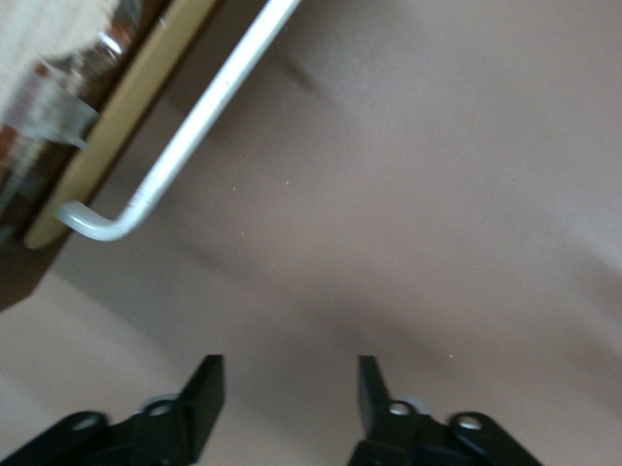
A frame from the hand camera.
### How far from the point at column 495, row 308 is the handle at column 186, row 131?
About 29.3 cm

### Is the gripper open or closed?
It is open.

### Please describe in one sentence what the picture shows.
The picture is a blurry close view from a gripper's camera, with two black fingers at the bottom edge, a plain greyish-brown surface, and a pale metallic bar with a bent end beside a wooden edge at the upper left.

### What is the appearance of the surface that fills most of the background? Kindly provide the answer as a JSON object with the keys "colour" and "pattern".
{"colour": "greyish brown", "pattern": "plain"}

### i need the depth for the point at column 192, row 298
About 34.0 cm

